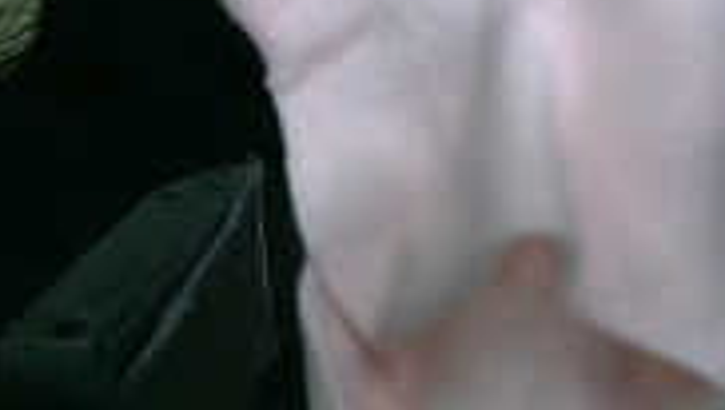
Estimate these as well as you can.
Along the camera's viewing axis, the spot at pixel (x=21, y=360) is 6.8 cm out.
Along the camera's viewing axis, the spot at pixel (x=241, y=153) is 15.9 cm out.
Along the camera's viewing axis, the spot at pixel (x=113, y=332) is 6.9 cm out.
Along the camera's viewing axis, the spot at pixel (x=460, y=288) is 12.9 cm out.
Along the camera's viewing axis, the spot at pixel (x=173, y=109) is 16.1 cm out.
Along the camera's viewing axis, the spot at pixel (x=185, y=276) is 8.1 cm out.
